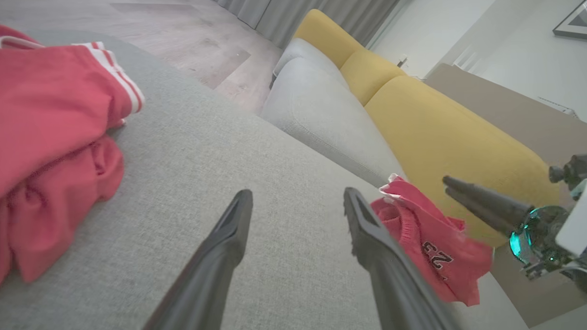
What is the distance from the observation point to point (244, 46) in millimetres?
2324

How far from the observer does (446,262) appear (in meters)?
0.265

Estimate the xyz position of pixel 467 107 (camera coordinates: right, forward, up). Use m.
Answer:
(0.978, 1.299, 0.323)

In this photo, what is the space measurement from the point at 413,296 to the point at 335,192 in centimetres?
30.9

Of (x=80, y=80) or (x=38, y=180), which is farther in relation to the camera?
(x=80, y=80)

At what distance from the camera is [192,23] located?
6.156ft

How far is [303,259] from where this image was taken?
227mm

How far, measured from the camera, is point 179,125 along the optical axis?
0.272m

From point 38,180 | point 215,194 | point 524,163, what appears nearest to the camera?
point 38,180

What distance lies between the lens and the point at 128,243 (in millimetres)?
155

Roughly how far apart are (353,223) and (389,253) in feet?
0.064

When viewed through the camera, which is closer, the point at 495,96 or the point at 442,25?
the point at 495,96

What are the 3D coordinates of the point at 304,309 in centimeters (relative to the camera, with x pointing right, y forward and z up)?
(0.9, 19.1, -12.2)

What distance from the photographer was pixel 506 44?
1567mm

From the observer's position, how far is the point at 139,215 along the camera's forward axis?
0.172 meters

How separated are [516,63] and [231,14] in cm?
311.4

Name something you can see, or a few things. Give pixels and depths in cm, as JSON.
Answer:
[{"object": "garment", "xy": [422, 238], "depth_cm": 28.0}]

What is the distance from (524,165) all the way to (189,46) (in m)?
1.738
